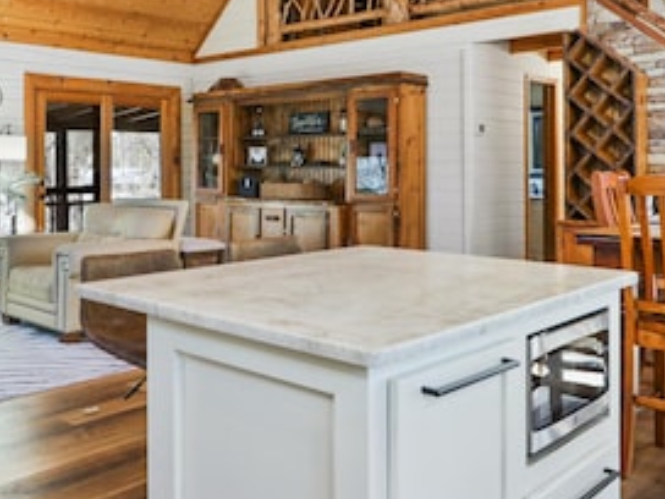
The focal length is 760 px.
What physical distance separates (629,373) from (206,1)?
233 inches

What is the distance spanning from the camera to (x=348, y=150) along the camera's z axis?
6.78 metres

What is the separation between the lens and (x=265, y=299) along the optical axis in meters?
1.73

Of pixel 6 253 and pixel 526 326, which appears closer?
pixel 526 326

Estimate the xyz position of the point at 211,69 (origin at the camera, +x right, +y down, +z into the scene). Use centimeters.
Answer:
(-135, -200, 824)

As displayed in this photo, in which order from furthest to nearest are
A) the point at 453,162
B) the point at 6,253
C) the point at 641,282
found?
the point at 453,162 > the point at 6,253 > the point at 641,282

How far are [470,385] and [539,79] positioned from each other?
20.8ft

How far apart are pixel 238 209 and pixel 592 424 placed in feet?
18.1

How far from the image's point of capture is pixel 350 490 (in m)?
1.42

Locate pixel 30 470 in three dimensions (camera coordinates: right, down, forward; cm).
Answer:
(-119, 87, 296)

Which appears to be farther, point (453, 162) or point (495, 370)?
point (453, 162)

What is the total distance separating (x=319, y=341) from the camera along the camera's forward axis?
1.38 m

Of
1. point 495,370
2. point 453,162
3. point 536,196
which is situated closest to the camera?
point 495,370

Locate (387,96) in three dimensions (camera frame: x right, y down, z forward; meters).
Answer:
(0.44, -1.31, 6.57)

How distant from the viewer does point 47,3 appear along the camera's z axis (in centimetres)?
652

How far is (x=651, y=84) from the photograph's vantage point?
5766 mm

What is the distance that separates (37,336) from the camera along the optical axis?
514 cm

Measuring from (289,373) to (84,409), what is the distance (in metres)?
2.56

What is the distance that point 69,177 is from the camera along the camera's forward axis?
24.4 ft

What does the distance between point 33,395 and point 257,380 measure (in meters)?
2.79

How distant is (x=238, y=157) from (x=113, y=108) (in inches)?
56.8

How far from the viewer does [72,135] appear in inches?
292

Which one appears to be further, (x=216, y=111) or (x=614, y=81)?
(x=216, y=111)
